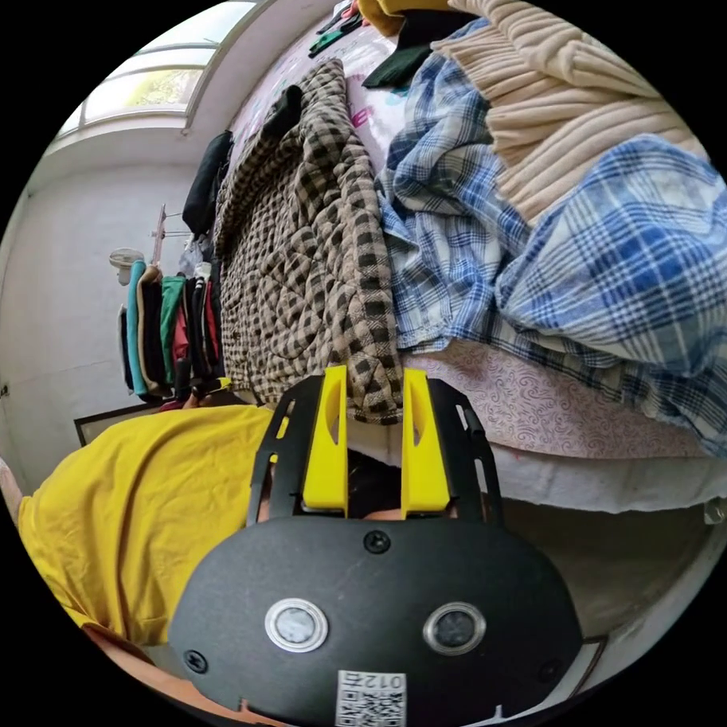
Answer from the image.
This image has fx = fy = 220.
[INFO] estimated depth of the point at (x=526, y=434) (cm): 12.5
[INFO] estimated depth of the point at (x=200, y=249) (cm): 98.8
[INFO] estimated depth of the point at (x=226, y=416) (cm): 32.3
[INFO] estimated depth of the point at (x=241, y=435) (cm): 28.9
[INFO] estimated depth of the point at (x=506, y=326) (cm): 13.2
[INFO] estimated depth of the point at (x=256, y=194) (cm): 36.3
